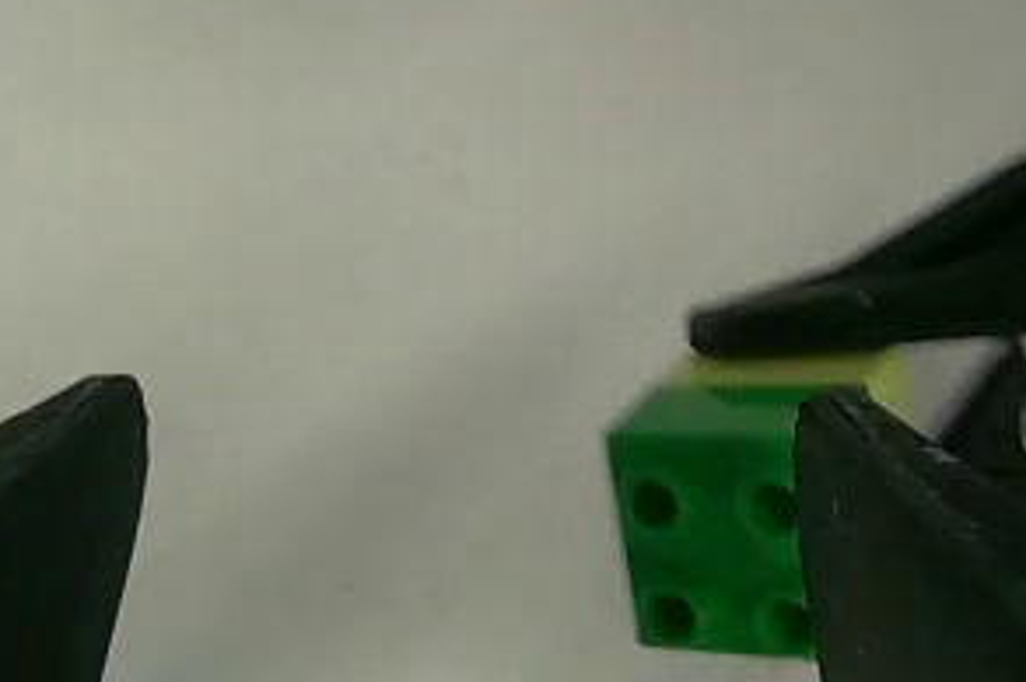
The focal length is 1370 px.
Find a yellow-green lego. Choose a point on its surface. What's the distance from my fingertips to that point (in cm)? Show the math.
Where the fingertips would meet: at (456, 411), depth ≈ 14.9 cm
Yellow-green lego: at (705, 445), depth ≈ 17.1 cm
Forward = object depth − fingertip depth = 17.1 − 14.9 = 2.2 cm
Right of the fingertips ≈ 3.0 cm
Down from the fingertips ≈ 0.7 cm
Total distance = √(forward² + right² + down²) = √(2.2² + 3.0² + 0.7²) = 3.8 cm
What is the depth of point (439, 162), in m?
0.43
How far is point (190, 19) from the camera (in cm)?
37.1
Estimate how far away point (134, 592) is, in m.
0.35
